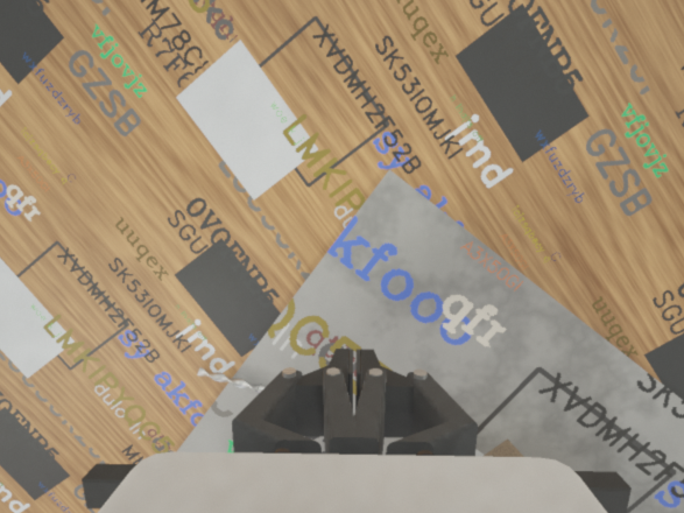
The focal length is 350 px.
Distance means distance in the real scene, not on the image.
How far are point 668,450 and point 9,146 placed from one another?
37.7 centimetres

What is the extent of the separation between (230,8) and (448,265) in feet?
0.51

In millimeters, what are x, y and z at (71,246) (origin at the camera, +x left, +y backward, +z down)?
(144, -193, -5)

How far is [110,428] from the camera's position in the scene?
0.21 metres

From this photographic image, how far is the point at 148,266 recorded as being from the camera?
0.19 metres

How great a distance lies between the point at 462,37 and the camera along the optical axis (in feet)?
0.52

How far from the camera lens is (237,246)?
0.604 ft

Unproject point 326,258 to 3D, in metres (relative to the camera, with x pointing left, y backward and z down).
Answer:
(0.007, -0.179, 0.001)

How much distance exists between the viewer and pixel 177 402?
204 millimetres

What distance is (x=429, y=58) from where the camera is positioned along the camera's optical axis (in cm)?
16.0

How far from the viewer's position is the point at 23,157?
186mm

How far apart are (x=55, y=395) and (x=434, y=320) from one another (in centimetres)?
22.4

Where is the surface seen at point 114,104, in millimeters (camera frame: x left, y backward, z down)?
(110, -177, -74)

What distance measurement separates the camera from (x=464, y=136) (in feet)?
0.54

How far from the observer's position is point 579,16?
152 millimetres

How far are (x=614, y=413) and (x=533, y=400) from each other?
0.04m

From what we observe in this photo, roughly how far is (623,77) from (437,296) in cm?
12.7

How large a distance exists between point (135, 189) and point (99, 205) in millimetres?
22
